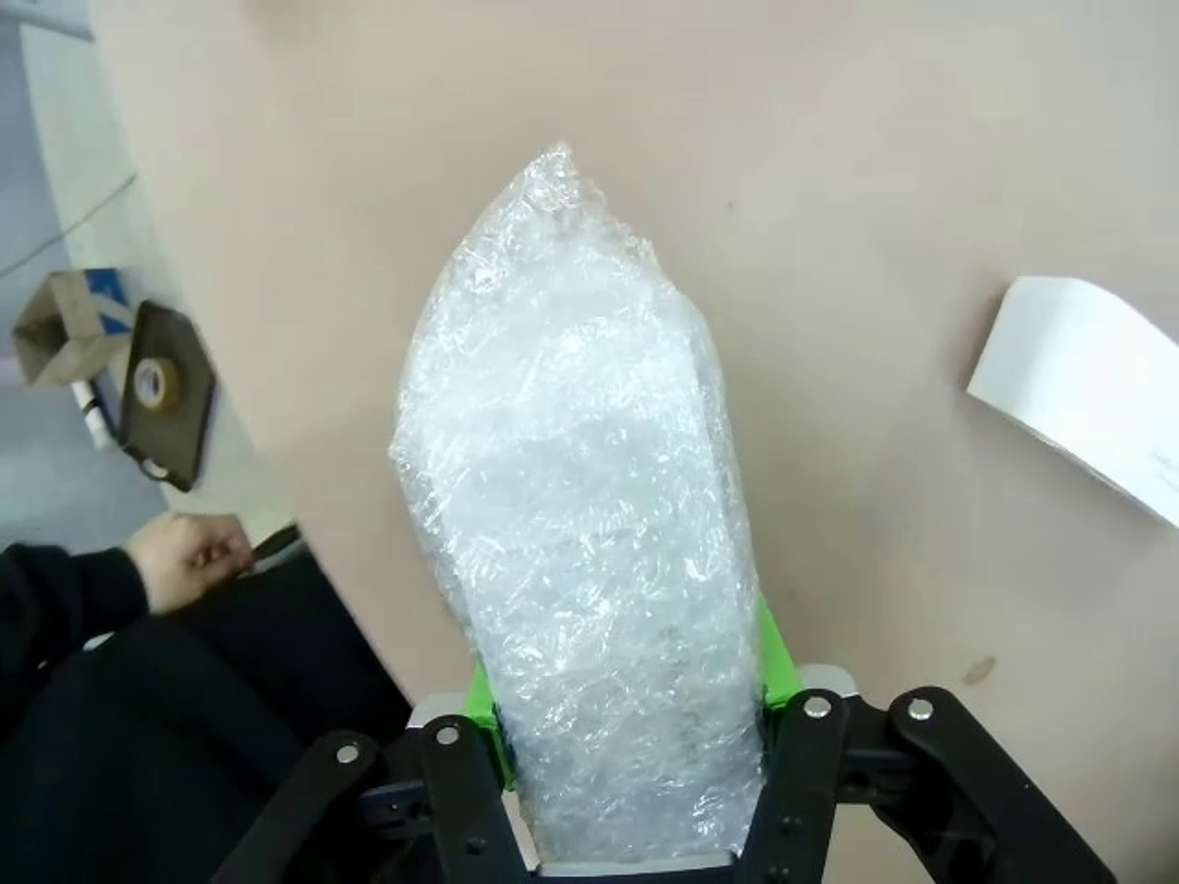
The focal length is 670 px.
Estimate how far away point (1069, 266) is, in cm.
20.3
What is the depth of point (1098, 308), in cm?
14.6
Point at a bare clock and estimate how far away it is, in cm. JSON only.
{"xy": [1087, 398], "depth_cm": 15.2}
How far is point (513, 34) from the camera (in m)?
0.22
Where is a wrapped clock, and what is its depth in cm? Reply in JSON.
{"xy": [592, 551], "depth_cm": 10.4}
